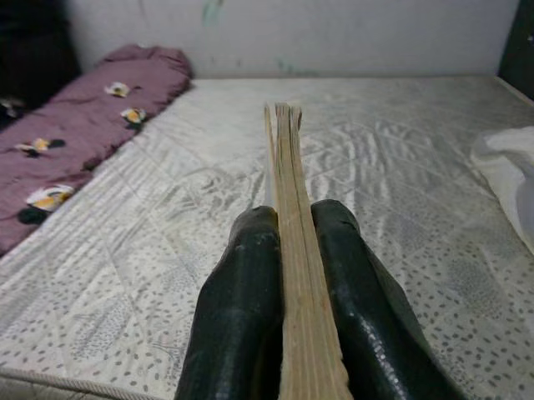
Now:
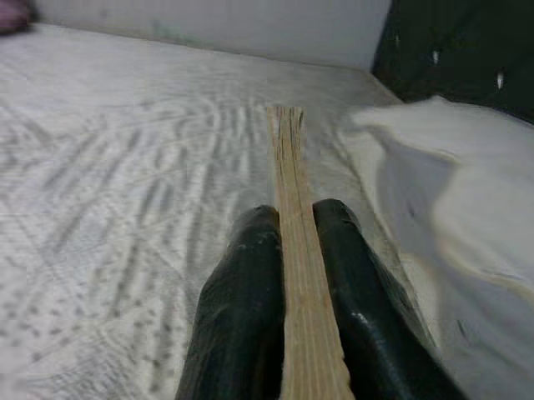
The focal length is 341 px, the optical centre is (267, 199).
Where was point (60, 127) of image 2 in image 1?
[236, 169]
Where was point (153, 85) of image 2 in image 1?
hidden
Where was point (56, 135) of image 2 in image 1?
[235, 176]
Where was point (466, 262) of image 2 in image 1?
out of view
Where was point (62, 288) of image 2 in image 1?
hidden
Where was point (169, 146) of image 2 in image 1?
[318, 177]
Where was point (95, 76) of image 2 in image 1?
[246, 120]
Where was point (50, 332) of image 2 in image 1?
hidden
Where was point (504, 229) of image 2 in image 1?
out of view
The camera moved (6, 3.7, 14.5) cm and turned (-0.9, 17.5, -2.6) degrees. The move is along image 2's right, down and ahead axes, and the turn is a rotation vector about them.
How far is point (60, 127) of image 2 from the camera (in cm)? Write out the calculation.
Match in image 1: (236, 169)
Lens distortion: small
Corrected for the turn = (236, 169) rotated by (0.9, -17.5, 2.6) degrees = (126, 157)
Disparity in x = 126 − 60 = 66 px
Pixels from centre = 126 − 267 = -141 px
Depth = (focal length × move right − pixels from centre × move ahead) / disparity = (341 × 6 − (-141) × 14.5) / 66 = (2046 − (-2044.5)) / 66 = 4090.5 / 66 = 62.0 cm
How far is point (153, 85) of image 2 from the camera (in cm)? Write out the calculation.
Match in image 1: hidden, so can't triangulate
Estimated depth ≈ 88.2 cm
